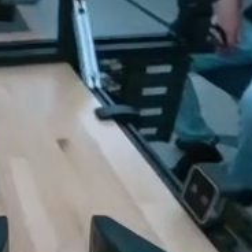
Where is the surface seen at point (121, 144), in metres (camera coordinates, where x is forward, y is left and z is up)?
(0.584, 0.008, -0.024)

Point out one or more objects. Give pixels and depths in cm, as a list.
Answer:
- table (28,137): 56.9 cm

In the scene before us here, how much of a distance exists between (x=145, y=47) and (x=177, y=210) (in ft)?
1.53

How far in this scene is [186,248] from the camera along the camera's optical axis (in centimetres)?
43.2

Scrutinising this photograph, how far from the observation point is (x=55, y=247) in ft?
1.31

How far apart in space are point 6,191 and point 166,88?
533 millimetres

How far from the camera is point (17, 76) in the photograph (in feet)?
2.43

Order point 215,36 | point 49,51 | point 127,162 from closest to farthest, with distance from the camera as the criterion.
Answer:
point 127,162, point 49,51, point 215,36

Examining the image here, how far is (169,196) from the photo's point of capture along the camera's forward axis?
19.70 inches

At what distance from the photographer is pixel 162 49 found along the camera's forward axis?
89.9cm

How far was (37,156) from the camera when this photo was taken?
1.745 feet

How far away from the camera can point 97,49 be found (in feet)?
2.79

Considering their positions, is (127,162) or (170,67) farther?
(170,67)

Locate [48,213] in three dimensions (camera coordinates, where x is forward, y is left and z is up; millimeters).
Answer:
(443, 78, -88)

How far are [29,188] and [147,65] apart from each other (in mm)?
481

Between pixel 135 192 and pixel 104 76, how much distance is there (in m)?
0.42

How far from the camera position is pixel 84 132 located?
600 mm
